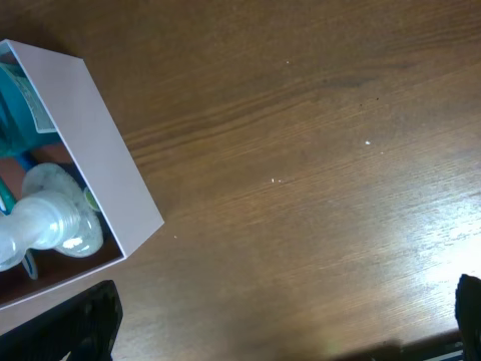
what sideways move puts the gripper in line with the teal bottle at 5,126? left by 192 mm
Do the fingers need to come up or go down in the wrist cam's view to aim at the teal bottle at 5,126? up
How far must the jaws travel forward to reach the level of the teal bottle at 5,126? approximately 149 mm
